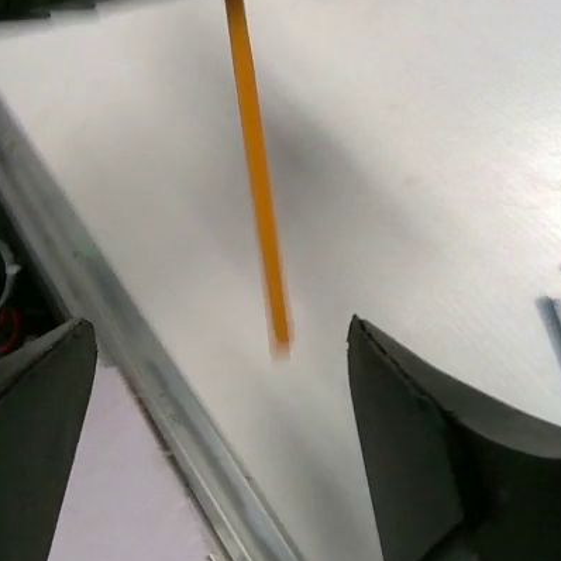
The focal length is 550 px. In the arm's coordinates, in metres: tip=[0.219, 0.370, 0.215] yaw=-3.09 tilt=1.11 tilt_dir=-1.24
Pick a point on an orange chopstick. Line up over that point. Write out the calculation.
Orange chopstick: pixel (264, 220)
Where the gripper would land: (402, 344)
Offset right in the image ≈ 0.001 m
Offset up in the image ≈ 0.036 m
Image right, in the arm's axes = (cos(yaw), sin(yaw)) = (cos(-3.09), sin(-3.09)) = (-0.999, -0.052)
Image up, in the arm's axes = (-sin(yaw), cos(yaw)) = (0.052, -0.999)
Move = offset right * image right + offset up * image up = 0.001 * (-0.999, -0.052) + 0.036 * (0.052, -0.999) = (0.001, -0.036) m
New position = tip + move = (0.219, 0.370) + (0.001, -0.036) = (0.220, 0.334) m
Length of the move = sqrt(0.001^2 + (-0.036)^2) = 0.036 m
Lined up before the move (within 0.02 m)? 0.036 >= 0.02, so no
